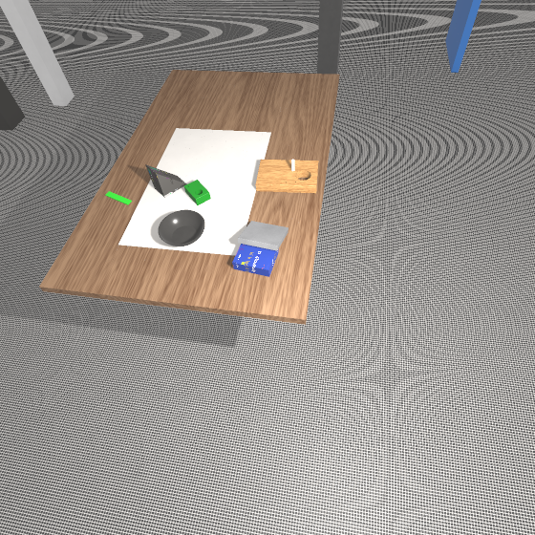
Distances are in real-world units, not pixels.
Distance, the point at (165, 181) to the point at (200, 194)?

10.9 cm

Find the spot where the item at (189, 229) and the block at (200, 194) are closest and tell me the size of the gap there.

5.8 cm

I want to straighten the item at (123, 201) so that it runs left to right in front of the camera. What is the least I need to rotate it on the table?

30 deg

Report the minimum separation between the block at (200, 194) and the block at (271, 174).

14.2 cm

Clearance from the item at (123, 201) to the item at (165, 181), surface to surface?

8.2 cm

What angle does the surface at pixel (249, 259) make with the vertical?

90 deg

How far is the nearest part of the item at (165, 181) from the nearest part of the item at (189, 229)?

11.7 cm

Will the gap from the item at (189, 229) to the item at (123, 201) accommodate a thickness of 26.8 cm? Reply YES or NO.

NO

